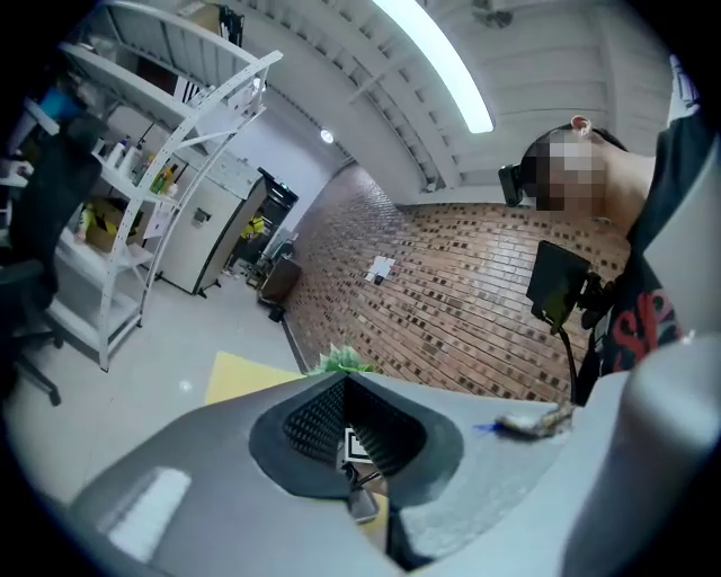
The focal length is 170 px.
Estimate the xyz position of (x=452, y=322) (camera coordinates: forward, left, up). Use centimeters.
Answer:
(106.9, -61.5, -24.5)

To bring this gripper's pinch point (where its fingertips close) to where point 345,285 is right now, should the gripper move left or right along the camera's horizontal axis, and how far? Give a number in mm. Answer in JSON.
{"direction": "left", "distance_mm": 214}

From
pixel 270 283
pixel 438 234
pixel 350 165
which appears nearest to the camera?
pixel 438 234

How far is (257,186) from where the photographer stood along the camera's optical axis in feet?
6.241

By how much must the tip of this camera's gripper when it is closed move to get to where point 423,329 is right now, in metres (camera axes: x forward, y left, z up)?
(1.082, -0.440, -0.261)

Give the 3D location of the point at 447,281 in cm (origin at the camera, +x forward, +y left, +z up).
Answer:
(122.7, -65.8, 4.5)

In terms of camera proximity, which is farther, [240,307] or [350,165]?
[350,165]

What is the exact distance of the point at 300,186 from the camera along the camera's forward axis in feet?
15.292

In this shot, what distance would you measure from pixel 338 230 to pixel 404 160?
1.655 m

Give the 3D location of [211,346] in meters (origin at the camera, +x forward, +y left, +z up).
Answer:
(1.312, 1.496, -0.593)

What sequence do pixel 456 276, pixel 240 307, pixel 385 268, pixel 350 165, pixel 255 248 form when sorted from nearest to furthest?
pixel 456 276
pixel 385 268
pixel 240 307
pixel 255 248
pixel 350 165

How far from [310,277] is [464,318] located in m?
2.425

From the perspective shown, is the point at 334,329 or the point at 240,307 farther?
the point at 240,307

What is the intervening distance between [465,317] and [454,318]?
0.077 metres

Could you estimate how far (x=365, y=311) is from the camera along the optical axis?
1656mm

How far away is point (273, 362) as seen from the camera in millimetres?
1716

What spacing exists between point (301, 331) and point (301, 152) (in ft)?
17.432

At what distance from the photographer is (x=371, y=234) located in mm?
2229

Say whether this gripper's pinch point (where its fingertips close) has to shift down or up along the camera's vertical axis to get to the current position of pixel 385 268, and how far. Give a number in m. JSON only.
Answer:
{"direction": "up", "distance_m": 0.243}

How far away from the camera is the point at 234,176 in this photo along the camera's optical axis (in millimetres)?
1624

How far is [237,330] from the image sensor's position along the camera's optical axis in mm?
1811

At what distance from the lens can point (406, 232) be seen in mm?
1794

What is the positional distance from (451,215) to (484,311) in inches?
39.56

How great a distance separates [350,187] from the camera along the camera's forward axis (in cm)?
377.6

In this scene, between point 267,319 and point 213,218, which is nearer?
point 213,218

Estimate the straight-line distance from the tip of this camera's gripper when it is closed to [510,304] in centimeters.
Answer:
117.7

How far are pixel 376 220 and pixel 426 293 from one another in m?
1.449
